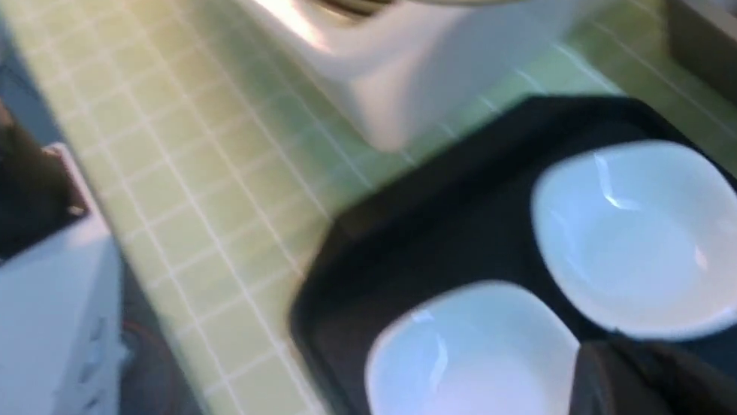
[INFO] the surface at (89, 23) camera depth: 64.7 cm.
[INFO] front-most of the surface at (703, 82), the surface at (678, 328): The surface at (678, 328).
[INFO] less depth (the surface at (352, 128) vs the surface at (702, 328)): The surface at (702, 328).
